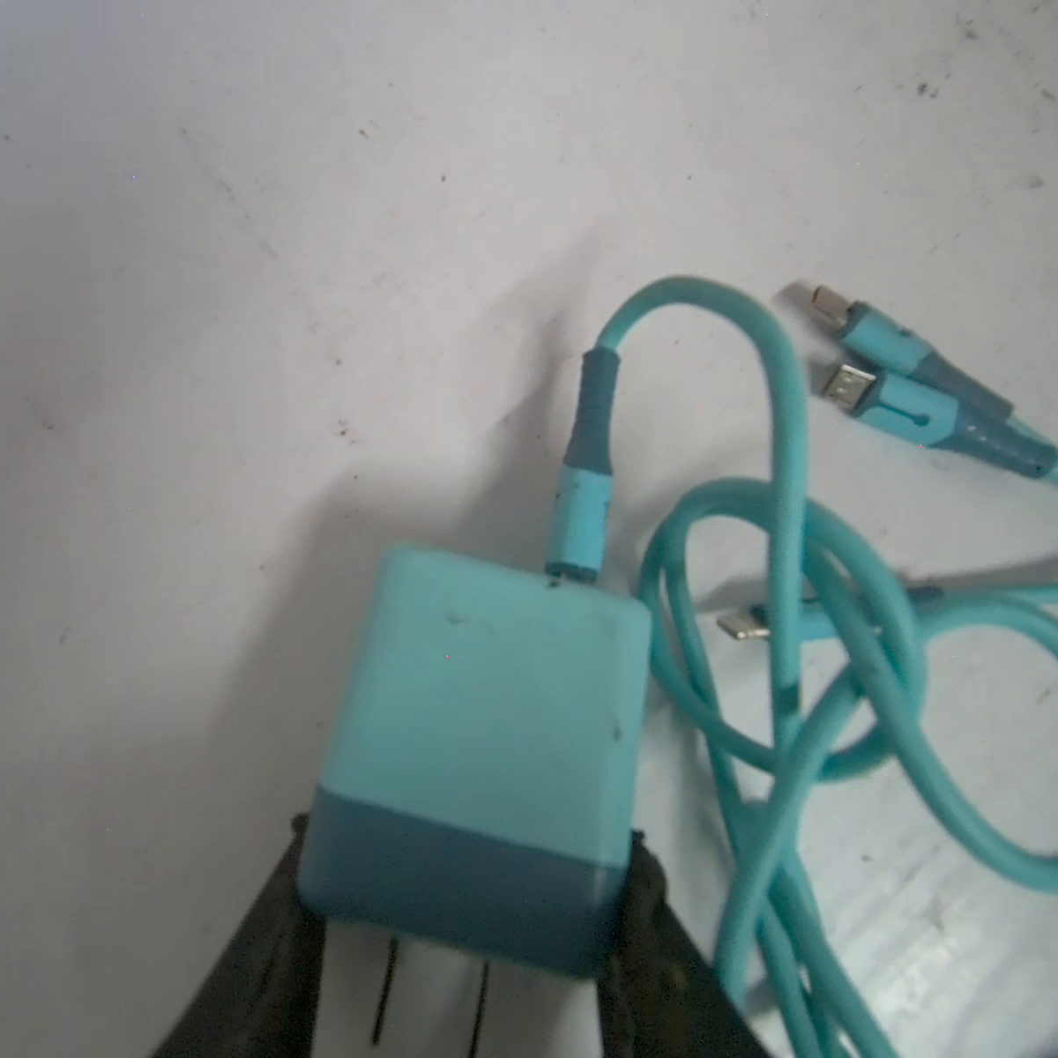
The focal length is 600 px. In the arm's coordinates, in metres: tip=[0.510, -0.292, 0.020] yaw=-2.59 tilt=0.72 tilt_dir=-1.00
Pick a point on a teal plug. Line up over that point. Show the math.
Teal plug: at (480, 733)
Where the gripper would land: (449, 860)
Error right in the image ≈ 0.004 m
Error up in the image ≈ 0.020 m
Image right, in the arm's axes = (cos(yaw), sin(yaw)) = (cos(-2.59), sin(-2.59)) = (-0.852, -0.524)
Image up, in the arm's axes = (-sin(yaw), cos(yaw)) = (0.524, -0.852)
Move = error right × image right + error up × image up = 0.004 × (-0.852, -0.524) + 0.020 × (0.524, -0.852) = (0.007, -0.019) m
Target = tip + move = (0.510, -0.292) + (0.007, -0.019) = (0.517, -0.311) m
Distance to move = √(0.007² + (-0.019)²) = 0.02025 m
Lined up to begin with (within 0.02 m)? 0.02025 ≥ 0.02, so no
